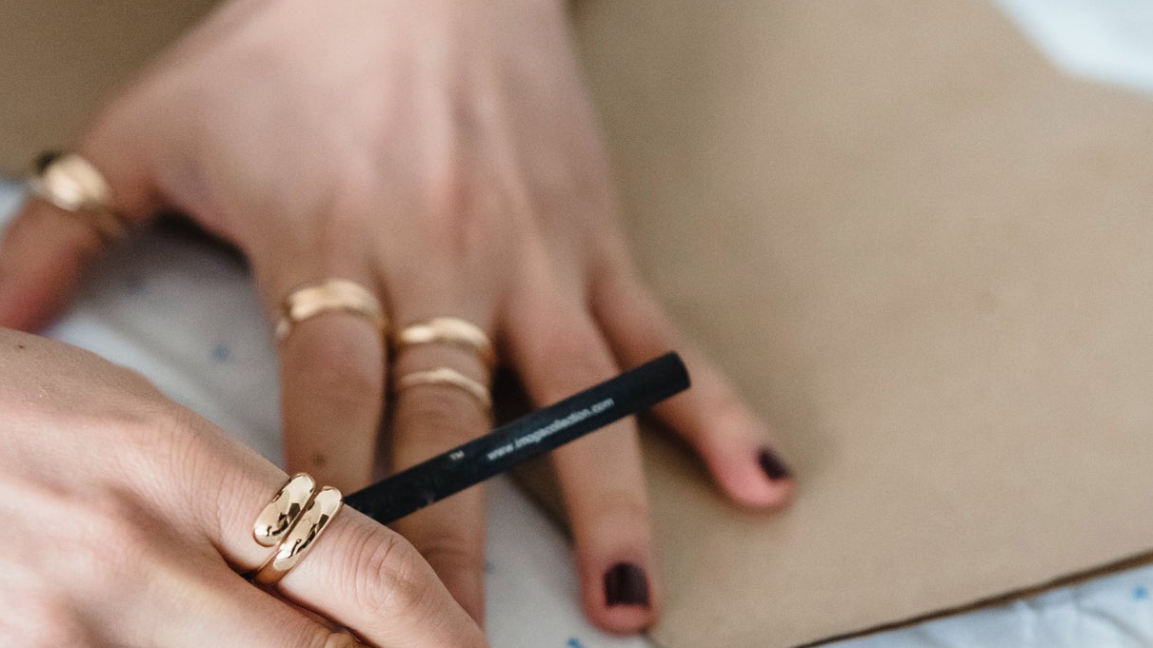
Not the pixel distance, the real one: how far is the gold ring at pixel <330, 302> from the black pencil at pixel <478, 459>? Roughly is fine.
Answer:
5 centimetres
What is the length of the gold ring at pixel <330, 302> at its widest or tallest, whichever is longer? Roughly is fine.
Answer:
2 centimetres
